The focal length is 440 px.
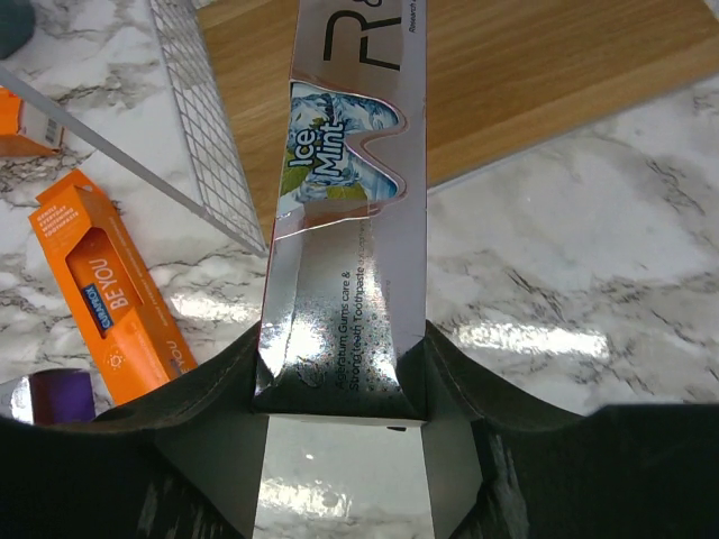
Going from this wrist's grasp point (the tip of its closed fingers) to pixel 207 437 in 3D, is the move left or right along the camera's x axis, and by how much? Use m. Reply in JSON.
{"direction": "left", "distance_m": 0.021}

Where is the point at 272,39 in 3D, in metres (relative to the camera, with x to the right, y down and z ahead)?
(-0.061, -0.158, 0.297)

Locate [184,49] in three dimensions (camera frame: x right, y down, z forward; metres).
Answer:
(-0.131, -0.164, 0.322)

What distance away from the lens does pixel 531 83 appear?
25.9cm

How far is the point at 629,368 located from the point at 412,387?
6.90 inches

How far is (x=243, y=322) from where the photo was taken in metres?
0.273

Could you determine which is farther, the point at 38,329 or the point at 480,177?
the point at 38,329

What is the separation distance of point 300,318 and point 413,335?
32 millimetres

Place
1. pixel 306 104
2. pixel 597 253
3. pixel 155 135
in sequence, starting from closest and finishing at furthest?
1. pixel 306 104
2. pixel 597 253
3. pixel 155 135

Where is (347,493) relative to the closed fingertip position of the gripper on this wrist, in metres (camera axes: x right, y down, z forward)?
(-0.002, 0.103, 0.094)

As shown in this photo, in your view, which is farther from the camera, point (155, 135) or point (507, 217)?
point (155, 135)

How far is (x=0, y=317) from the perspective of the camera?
30.3 cm

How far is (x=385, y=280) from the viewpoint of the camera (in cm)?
12.6

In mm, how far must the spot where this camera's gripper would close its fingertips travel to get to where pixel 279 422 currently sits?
135

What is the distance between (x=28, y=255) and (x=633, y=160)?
402 millimetres

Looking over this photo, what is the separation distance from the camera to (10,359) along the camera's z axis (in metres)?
0.295

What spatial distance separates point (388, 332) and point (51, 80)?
37.0 cm

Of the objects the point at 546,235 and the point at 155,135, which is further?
the point at 155,135

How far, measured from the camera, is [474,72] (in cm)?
26.7

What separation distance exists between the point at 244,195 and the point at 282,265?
0.179m

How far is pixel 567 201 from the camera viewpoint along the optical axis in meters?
0.255

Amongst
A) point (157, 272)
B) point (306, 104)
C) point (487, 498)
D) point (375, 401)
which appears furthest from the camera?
point (157, 272)

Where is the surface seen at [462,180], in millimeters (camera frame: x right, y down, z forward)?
(61, -56, 269)

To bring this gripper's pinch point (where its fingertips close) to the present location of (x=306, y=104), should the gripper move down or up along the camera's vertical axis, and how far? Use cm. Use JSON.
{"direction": "up", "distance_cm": 7.4}

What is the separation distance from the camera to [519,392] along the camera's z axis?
0.085 meters

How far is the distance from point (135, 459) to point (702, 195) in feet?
0.974

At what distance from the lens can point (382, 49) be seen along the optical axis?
14.8 centimetres
